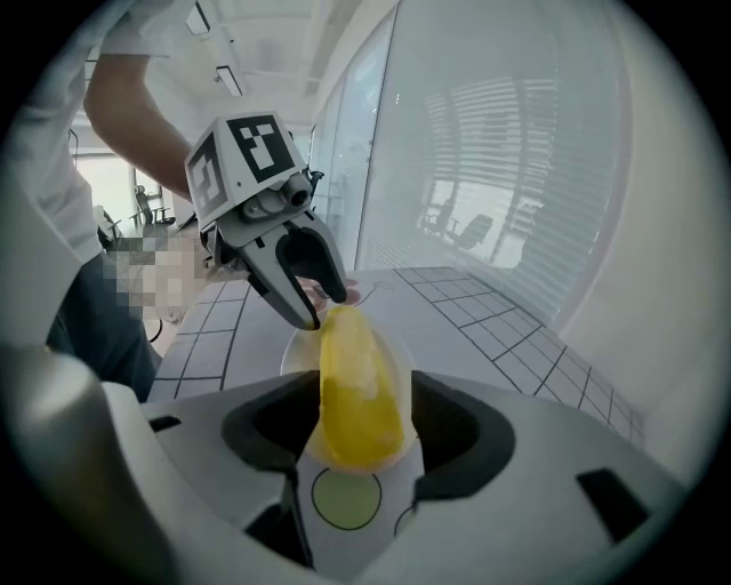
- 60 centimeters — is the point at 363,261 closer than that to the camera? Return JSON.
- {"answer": false}
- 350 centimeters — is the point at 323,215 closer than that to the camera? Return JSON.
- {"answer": true}
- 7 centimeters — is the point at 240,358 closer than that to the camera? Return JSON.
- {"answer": false}
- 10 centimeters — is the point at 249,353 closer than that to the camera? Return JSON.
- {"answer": false}
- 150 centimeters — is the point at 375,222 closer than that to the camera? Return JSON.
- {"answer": true}
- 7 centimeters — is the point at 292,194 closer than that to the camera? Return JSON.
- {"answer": false}
